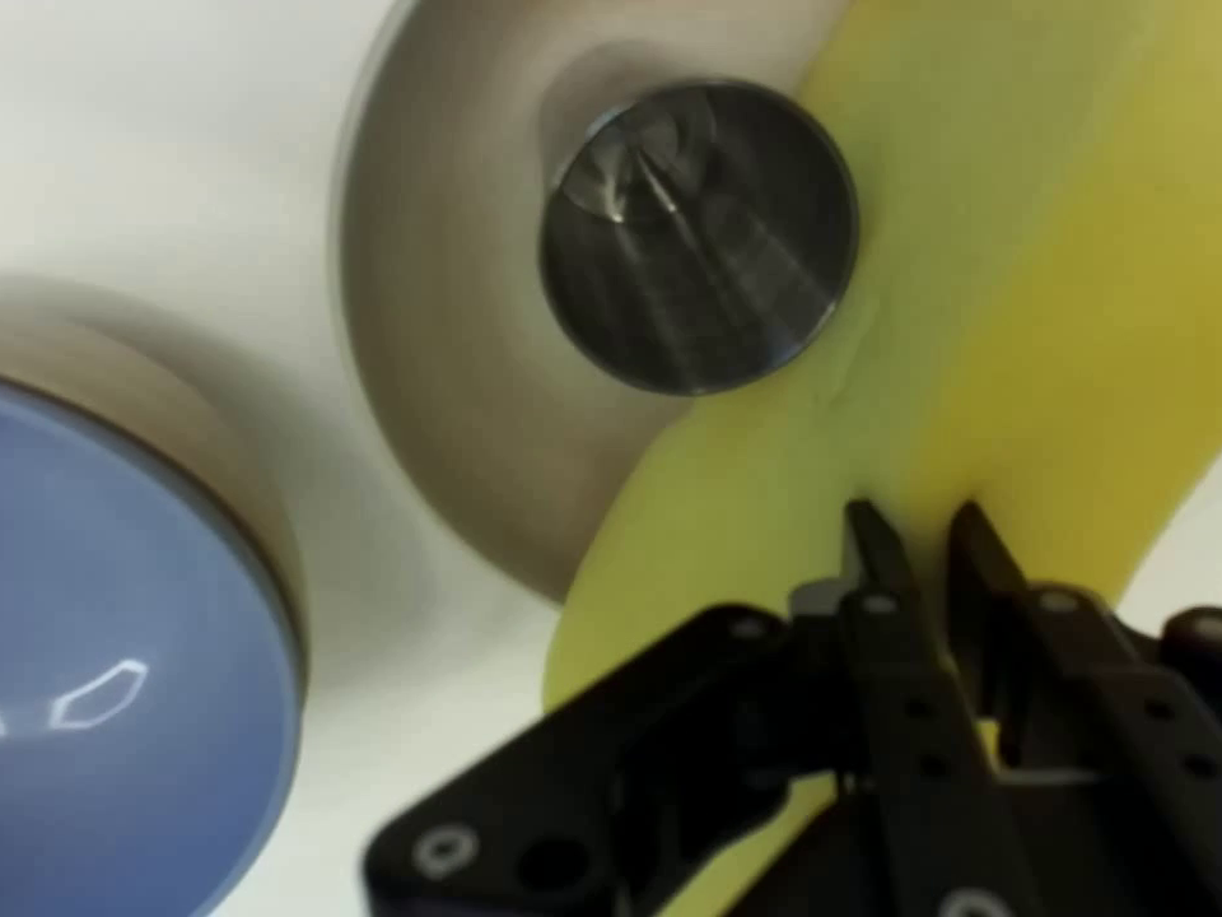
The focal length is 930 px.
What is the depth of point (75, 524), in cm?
23.7
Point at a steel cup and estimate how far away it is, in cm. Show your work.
Location: (695, 241)
Opposite edges: (607, 371), (795, 104)
Span in the image = sqrt((795 - 607)^2 + (371 - 104)^2) = 327 px
True span: about 5.8 cm
Depth = focal length * true span / span in the image = 930 * 5.8 / 327 = 16.5 cm
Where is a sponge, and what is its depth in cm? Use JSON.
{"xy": [1155, 280], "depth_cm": 14.5}
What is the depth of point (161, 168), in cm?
22.3
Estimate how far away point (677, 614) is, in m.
0.193
